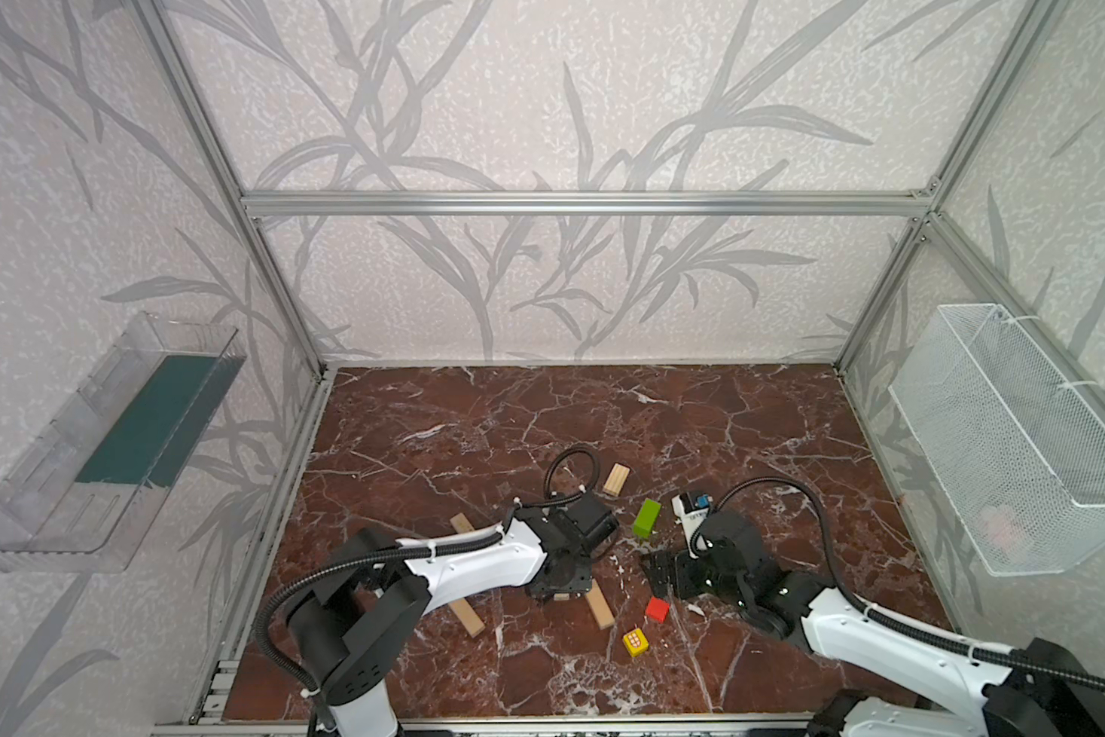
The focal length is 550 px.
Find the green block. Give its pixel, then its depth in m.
(646, 516), 0.977 m
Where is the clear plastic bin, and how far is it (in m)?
(77, 494), 0.648 m
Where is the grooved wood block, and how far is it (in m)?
(619, 473), 1.042 m
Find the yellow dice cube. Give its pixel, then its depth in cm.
(636, 642), 83.9 cm
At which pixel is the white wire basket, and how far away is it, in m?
(1006, 482), 0.808 m
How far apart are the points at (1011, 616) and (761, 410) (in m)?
0.524
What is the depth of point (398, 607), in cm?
45.6
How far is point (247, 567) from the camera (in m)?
0.985
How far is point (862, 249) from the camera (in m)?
1.068
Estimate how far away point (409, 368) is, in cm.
126.1
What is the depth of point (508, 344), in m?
1.246
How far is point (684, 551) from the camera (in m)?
0.777
